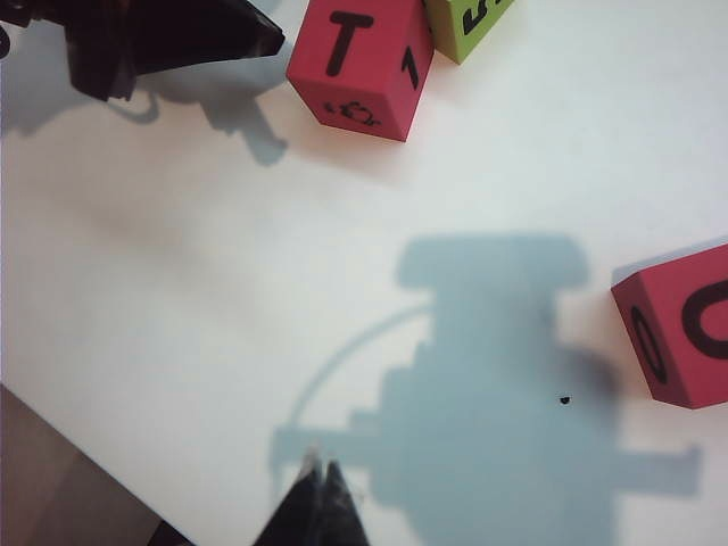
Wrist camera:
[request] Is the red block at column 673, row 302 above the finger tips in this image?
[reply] Yes.
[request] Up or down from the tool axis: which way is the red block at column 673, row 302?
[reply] To aim directly at the red block at column 673, row 302, the end effector must shift, in its own frame, down.
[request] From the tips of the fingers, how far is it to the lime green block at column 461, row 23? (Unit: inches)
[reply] Around 8.4 inches to the lime green block at column 461, row 23.
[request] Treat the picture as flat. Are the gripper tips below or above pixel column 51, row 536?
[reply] The gripper tips appear above pixel column 51, row 536 in the picture.
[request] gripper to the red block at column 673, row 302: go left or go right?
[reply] From what I can see, right.
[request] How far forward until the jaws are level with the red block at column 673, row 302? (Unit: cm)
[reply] Around 8.7 centimeters to go.
